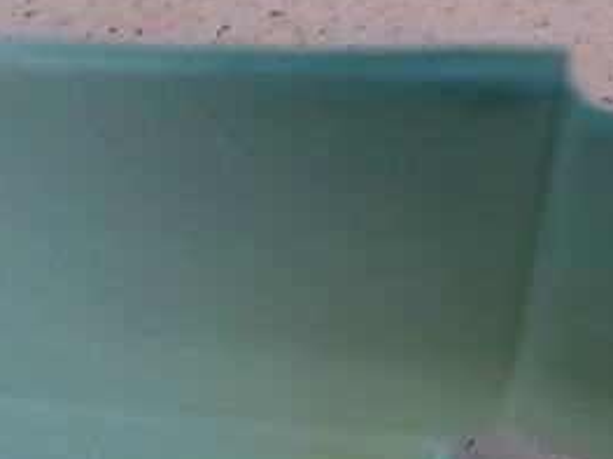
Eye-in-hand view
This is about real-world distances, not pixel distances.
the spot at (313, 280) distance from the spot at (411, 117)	1.5 cm
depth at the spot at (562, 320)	6.2 cm
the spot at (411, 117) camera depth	5.2 cm
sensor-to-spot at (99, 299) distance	6.8 cm
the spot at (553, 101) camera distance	5.0 cm
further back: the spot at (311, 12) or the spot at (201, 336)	the spot at (311, 12)
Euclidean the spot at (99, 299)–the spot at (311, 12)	24.7 cm
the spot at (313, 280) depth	6.3 cm
